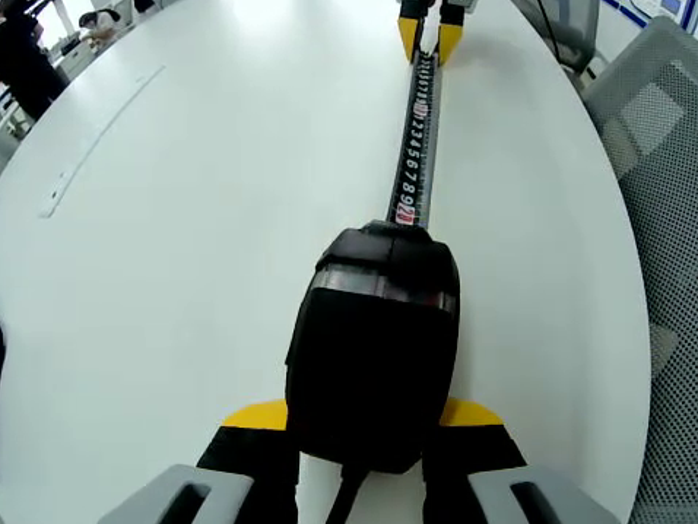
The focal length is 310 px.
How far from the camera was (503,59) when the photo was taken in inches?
10.80

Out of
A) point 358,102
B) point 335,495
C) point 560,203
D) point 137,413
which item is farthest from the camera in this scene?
point 358,102

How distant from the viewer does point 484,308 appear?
0.159 m

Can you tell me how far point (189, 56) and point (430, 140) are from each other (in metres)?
0.435

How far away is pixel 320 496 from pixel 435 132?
9.71 inches

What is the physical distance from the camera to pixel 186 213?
21.0cm

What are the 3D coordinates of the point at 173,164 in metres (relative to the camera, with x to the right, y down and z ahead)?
(-0.162, -0.087, 0.239)

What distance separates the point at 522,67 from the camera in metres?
0.264

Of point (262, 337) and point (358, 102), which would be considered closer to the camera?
point (262, 337)

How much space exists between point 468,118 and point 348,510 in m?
0.282

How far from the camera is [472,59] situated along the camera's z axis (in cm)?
27.4

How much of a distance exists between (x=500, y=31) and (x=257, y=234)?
1.442ft

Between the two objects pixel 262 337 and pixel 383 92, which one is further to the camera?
pixel 383 92

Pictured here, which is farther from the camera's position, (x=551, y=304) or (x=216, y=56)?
(x=216, y=56)

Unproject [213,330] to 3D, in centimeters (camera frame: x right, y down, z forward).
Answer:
(-8.1, 4.1, 16.9)

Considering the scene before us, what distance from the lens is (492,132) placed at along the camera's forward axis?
8.48 inches

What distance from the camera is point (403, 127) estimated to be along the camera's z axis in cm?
21.4

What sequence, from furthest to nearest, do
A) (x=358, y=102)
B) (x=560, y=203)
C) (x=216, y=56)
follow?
(x=216, y=56) > (x=358, y=102) > (x=560, y=203)

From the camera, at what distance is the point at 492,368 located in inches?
5.69

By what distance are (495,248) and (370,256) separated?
128 mm

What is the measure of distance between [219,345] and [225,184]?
120 millimetres

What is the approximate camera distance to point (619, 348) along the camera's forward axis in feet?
0.441

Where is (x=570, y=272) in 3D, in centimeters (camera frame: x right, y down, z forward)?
(14.0, 0.7, 16.0)
